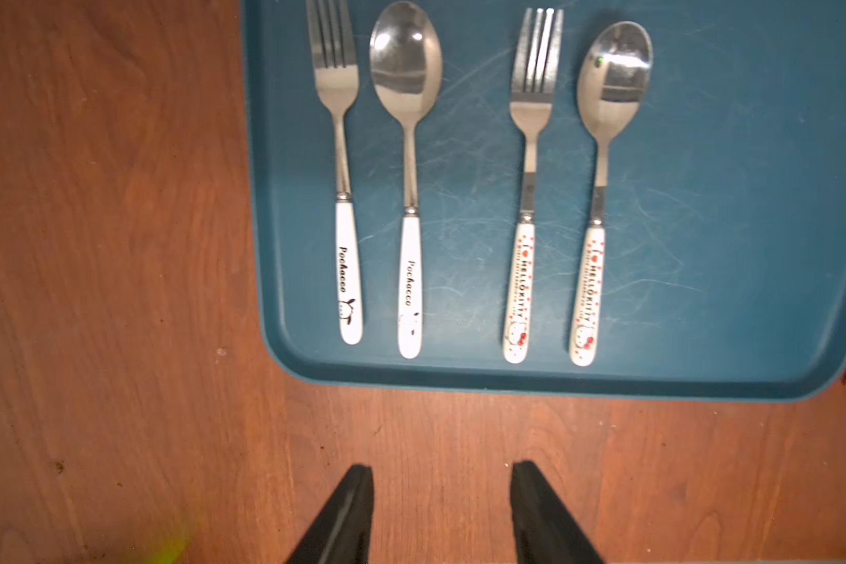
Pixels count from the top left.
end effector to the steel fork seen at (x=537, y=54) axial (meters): 0.15
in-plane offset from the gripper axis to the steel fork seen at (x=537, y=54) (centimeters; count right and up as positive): 5, 10
